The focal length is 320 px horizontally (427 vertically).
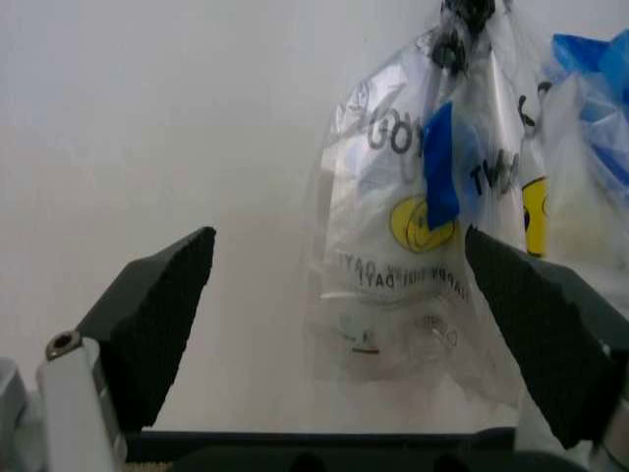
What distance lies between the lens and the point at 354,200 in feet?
1.369

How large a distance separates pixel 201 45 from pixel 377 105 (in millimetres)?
234

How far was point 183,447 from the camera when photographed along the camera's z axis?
56.6cm

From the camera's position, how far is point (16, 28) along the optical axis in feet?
1.294

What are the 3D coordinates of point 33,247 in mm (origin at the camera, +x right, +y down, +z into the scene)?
(-415, 11, 466)

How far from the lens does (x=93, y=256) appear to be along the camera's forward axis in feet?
1.555

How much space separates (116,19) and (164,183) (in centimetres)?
16.3

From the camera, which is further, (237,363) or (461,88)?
(237,363)

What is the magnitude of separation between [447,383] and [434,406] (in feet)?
0.136

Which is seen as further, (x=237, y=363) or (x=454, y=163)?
(x=237, y=363)

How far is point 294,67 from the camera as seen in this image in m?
0.424

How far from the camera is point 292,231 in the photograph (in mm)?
481

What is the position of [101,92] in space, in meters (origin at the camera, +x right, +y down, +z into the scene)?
(-0.282, -0.144, 0.418)

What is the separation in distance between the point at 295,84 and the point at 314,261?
0.619 feet

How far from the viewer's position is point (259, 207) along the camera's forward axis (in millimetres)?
469

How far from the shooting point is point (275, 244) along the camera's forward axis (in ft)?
1.588

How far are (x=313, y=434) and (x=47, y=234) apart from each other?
0.490 meters

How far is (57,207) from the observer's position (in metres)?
0.453

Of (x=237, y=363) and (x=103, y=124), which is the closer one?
(x=103, y=124)

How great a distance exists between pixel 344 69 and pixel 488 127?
19.3cm

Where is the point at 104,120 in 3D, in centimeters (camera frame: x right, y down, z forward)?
(-28.4, -11.9, 42.7)
